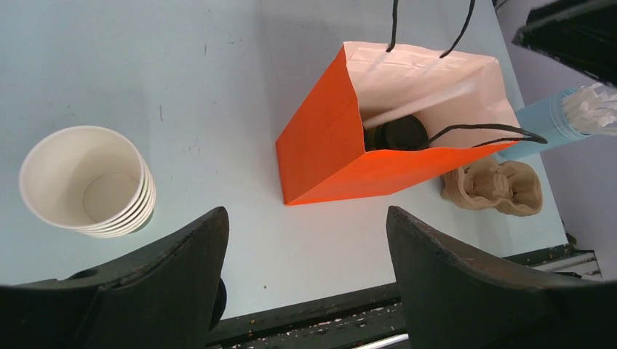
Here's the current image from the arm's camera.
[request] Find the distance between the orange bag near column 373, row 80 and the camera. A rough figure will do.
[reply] ~38cm
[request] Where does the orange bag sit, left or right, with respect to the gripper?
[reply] right
